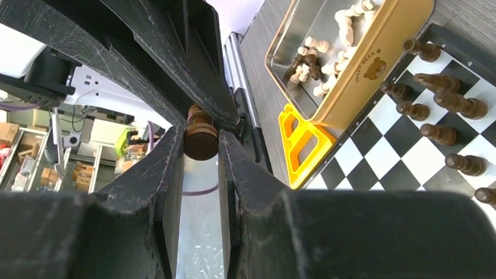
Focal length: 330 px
Relative to the gripper, the dark pawn seen at (470, 164) is on the right.
Relative to the gripper, the board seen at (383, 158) is on the right.
Along where the gripper points, the separation between its tips and the dark pawn seen at (470, 164) is 1.3 inches.
